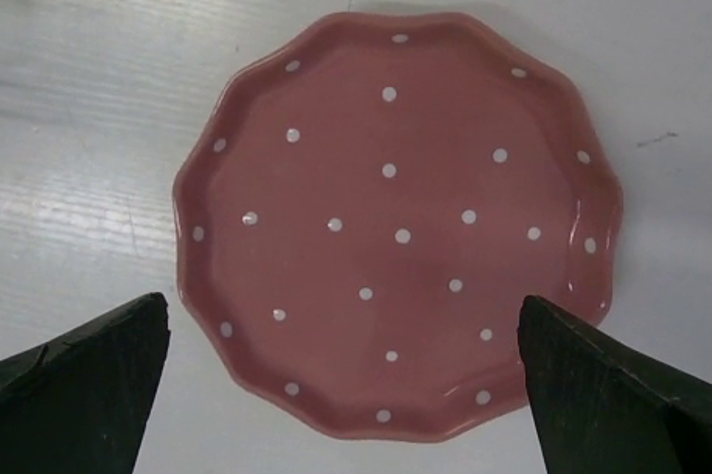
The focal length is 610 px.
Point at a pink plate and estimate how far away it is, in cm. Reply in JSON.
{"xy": [397, 177], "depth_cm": 27.6}
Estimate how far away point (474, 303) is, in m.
0.29
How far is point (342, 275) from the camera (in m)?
0.29
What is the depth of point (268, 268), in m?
0.29
